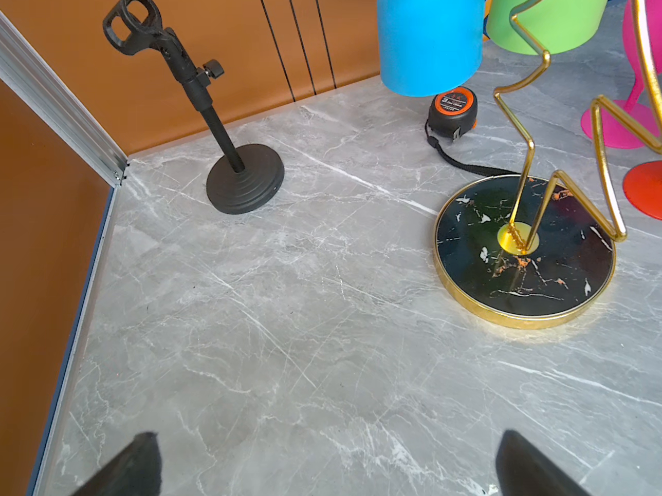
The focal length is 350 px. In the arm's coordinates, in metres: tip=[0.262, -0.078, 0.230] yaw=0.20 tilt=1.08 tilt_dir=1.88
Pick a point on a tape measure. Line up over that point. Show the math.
Tape measure: at (455, 112)
Where the gripper would land: (387, 488)
Offset right in the picture ≈ 0.117 m
Offset up in the picture ≈ 0.353 m
Picture right, in the arm's axes = (cos(yaw), sin(yaw)) = (cos(0.20), sin(0.20)) = (0.980, 0.199)
Picture up, in the arm's axes = (-sin(yaw), cos(yaw)) = (-0.199, 0.980)
Move = offset right × picture right + offset up × picture up = 0.117 × (0.980, 0.199) + 0.353 × (-0.199, 0.980) = (0.044, 0.369) m
Goal = tip + move = (0.262, -0.078) + (0.044, 0.369) = (0.306, 0.291) m
Length of the move = √(0.044² + 0.369²) = 0.372 m
Lined up already (within 0.02 m)? 0.372 ≥ 0.02, so no
